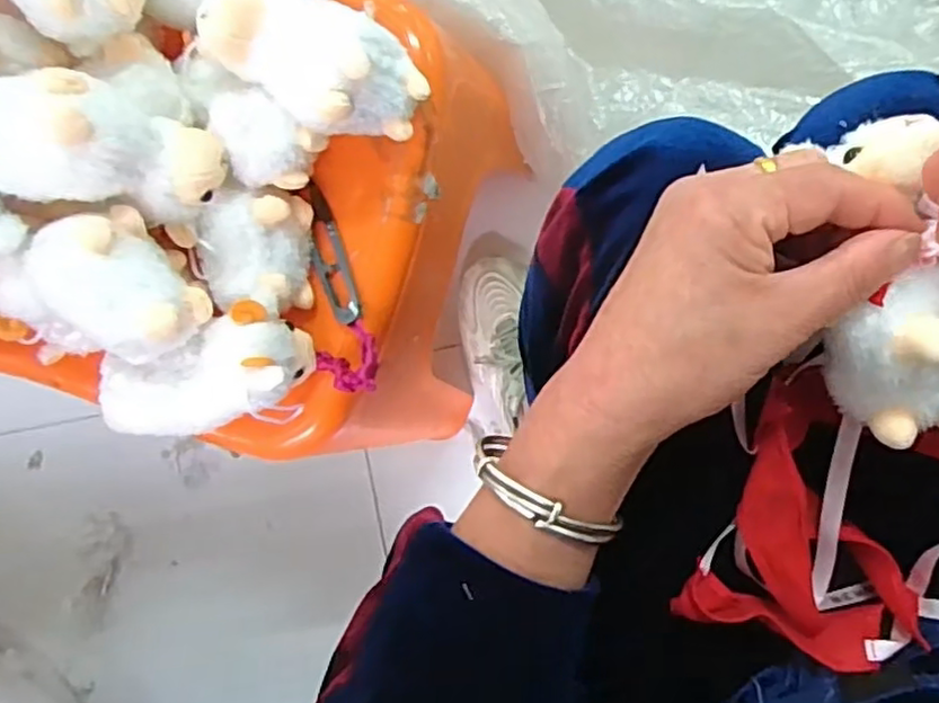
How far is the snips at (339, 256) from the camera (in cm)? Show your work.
Edge pixels: (306, 188), (352, 325)
True size ≈ 9.6 cm
Apparent size = √((352 - 306)² + (325 - 188)²) = 145 px
Focal length ≈ 730 px
Distance from the camera = focal length · true size / apparent size = 730 · 9.6 / 145 = 48.3 cm
